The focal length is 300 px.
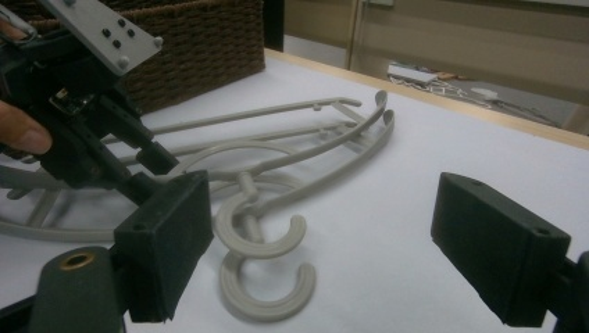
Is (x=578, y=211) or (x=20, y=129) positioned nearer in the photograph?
(x=20, y=129)

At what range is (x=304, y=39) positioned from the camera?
196.9cm

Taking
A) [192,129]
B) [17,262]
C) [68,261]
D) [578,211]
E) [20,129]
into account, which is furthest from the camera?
[192,129]

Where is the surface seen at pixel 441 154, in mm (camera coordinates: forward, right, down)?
(336, 164, -13)

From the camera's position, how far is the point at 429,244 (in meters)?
0.237

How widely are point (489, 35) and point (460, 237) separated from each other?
5.319 ft

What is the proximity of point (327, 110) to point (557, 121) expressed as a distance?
2109mm

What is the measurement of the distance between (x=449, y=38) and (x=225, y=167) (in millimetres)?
1526

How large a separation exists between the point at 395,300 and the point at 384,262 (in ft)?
0.096

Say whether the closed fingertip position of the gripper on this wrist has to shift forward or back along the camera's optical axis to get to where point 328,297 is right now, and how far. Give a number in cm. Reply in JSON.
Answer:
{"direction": "forward", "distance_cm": 8.8}

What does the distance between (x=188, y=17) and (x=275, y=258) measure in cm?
33.7

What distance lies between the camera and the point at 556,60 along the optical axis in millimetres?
1250

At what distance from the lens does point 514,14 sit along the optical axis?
125.8 centimetres

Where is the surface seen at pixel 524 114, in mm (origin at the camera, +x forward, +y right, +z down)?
(1906, 1466, -330)

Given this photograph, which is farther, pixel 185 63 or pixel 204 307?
pixel 185 63

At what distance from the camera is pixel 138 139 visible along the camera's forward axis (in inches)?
9.70

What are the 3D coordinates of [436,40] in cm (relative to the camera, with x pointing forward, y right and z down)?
(148.3, 70.6, -62.0)

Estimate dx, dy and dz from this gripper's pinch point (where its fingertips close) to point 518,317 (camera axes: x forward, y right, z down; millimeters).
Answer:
(-40, 46, 30)

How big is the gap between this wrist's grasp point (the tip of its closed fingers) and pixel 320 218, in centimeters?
15.0

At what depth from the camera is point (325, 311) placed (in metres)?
0.192

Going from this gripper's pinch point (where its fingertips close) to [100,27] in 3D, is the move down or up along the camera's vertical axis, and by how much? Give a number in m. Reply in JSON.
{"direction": "up", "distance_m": 0.087}

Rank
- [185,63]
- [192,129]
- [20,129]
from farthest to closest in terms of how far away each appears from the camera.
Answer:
[185,63], [192,129], [20,129]

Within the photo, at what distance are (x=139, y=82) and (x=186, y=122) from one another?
86 mm

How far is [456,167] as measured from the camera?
32.0cm

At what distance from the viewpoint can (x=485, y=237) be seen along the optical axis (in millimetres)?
80

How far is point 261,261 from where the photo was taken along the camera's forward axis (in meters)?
0.222
